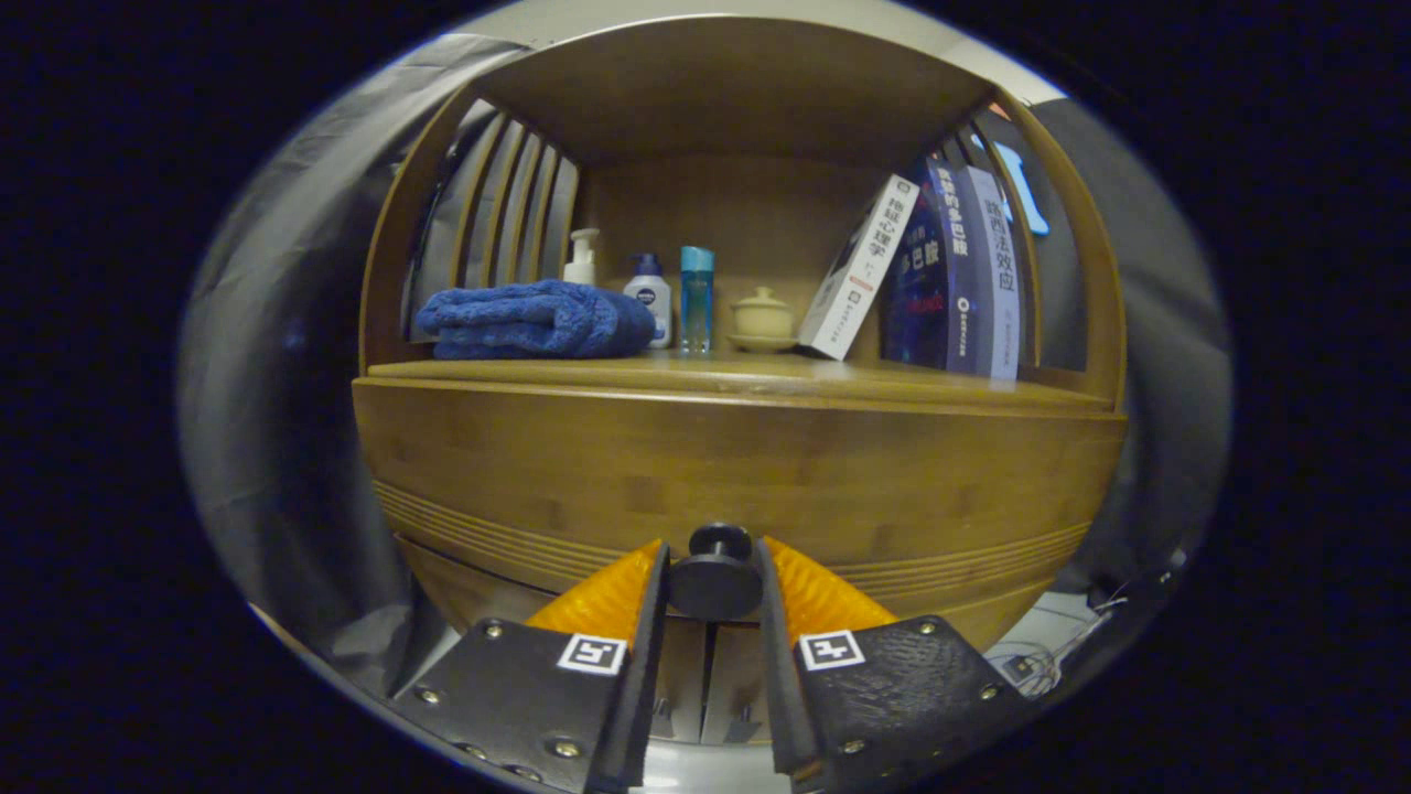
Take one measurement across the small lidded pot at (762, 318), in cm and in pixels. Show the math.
True size ≈ 7.2 cm
Opposite edges: (732, 319), (796, 319)
Apparent size = 796 − 732 = 64 px
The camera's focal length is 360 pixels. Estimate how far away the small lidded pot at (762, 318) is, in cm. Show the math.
Distance from the camera = focal length × true size / apparent size = 360 × 7.2 / 64 = 40.5 cm
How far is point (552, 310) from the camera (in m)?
0.206
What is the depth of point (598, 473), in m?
0.155
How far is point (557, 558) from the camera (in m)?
0.167
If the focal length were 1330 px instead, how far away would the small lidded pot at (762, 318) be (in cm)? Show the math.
Distance from the camera = focal length × true size / apparent size = 1330 × 7.2 / 64 = 149.6 cm
